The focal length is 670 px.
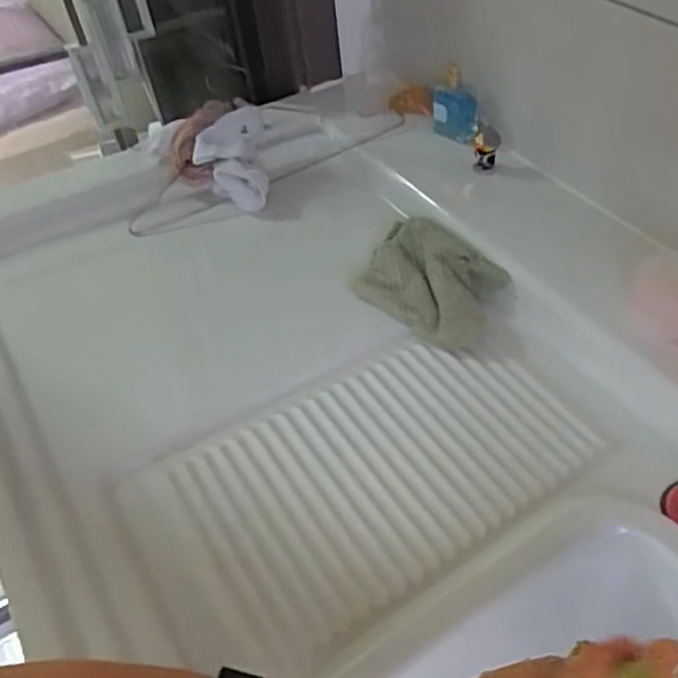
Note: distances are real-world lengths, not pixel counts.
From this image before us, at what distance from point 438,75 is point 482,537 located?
581 mm

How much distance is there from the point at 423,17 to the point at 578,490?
62.0 centimetres

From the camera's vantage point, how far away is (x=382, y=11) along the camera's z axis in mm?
880

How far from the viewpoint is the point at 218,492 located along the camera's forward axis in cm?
55.4

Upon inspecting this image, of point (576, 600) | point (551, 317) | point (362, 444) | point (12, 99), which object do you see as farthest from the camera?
point (12, 99)

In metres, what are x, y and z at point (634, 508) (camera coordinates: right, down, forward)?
(0.229, 0.132, 0.493)

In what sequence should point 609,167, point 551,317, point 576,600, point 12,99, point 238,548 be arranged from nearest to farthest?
point 576,600 < point 238,548 < point 551,317 < point 609,167 < point 12,99

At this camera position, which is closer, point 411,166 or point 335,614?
point 335,614

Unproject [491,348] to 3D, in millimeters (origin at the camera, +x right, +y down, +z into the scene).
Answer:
(151, 10, 643)

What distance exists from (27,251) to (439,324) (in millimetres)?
480

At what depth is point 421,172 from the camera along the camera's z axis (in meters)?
0.852

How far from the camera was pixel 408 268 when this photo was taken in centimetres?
70.0

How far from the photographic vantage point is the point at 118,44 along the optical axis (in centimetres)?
88.6

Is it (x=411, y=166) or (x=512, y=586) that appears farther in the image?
(x=411, y=166)

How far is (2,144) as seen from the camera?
71.56 inches

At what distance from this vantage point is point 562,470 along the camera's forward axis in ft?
1.780

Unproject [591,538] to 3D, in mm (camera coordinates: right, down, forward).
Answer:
(190, 151, 483)

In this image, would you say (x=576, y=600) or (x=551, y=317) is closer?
(x=576, y=600)

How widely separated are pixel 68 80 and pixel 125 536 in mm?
1530

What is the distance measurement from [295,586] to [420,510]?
0.111m

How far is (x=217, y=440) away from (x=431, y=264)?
0.276 metres

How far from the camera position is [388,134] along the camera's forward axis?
87.2 centimetres

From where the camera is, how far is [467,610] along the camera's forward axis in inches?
18.25
